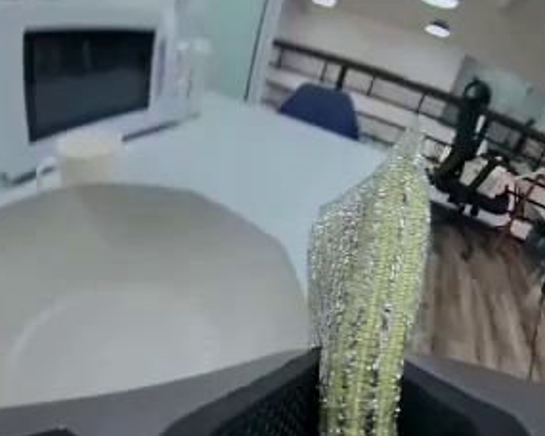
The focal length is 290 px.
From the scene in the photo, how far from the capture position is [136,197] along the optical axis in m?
0.311

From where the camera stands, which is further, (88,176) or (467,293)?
(467,293)

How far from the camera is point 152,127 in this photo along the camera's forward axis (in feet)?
2.097

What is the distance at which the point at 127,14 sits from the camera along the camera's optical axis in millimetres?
433

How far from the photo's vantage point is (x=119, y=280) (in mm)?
308

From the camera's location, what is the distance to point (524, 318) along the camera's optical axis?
1.232 meters

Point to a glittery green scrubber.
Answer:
[364, 364]

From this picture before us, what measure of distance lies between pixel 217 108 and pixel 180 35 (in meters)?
0.359

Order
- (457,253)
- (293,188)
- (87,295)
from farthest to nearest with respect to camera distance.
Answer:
1. (457,253)
2. (293,188)
3. (87,295)

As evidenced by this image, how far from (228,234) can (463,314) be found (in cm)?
148.9

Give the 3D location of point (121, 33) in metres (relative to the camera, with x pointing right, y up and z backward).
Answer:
(-0.277, 0.308, -0.447)

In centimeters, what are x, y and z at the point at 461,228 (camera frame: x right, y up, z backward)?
(150.7, -10.1, -200.2)

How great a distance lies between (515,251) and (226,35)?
9.189 feet

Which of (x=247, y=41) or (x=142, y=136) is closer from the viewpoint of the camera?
(x=142, y=136)

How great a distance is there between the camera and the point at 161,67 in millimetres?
567

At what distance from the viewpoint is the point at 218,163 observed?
0.592 m

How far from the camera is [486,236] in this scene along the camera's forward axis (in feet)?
6.427

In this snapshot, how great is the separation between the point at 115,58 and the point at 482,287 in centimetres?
195.3
